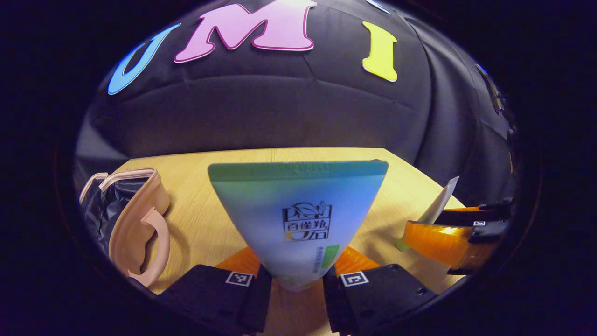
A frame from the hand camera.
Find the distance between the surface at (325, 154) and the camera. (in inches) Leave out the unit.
17.3
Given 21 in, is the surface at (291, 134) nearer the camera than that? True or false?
True.
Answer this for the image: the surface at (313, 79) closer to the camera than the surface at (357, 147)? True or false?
True.
